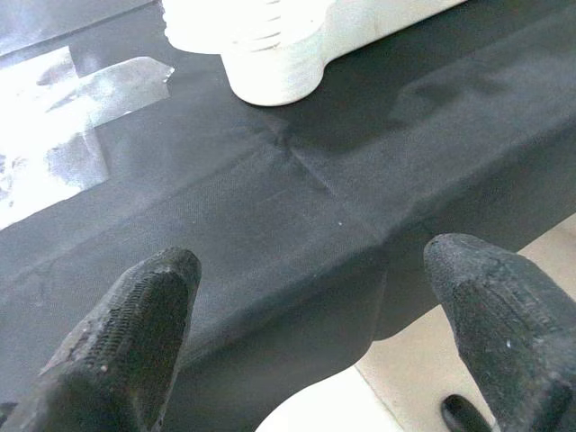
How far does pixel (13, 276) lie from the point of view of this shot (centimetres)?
17.8
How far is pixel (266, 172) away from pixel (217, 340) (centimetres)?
9.3
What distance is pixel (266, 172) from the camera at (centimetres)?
20.2
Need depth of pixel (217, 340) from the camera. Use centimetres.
15.3
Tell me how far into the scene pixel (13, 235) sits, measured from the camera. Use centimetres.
19.3
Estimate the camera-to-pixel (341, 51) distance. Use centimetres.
24.5
